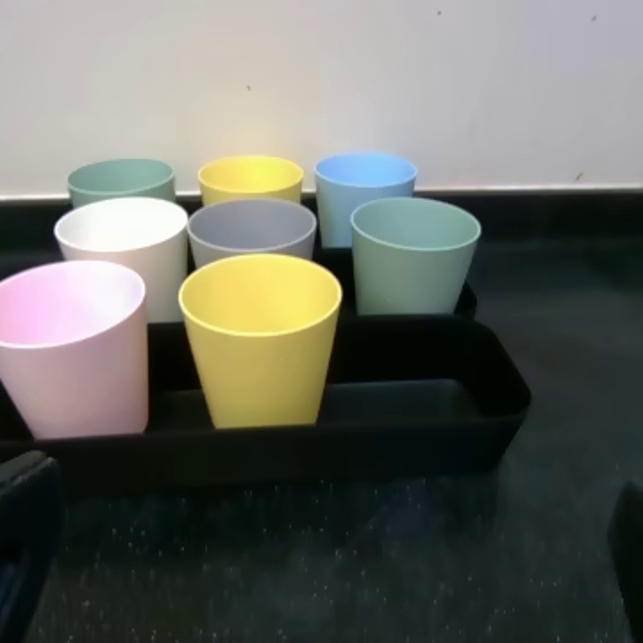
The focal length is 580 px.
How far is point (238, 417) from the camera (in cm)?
27.4
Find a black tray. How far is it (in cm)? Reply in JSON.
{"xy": [429, 393], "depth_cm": 33.6}
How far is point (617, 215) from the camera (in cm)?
50.6
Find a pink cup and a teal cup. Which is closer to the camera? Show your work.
Pink cup: pixel (59, 315), depth ≈ 29.5 cm
Teal cup: pixel (417, 234), depth ≈ 36.1 cm
Depths: 29.5 < 36.1
Closer to the camera: pink cup
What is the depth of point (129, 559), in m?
0.247
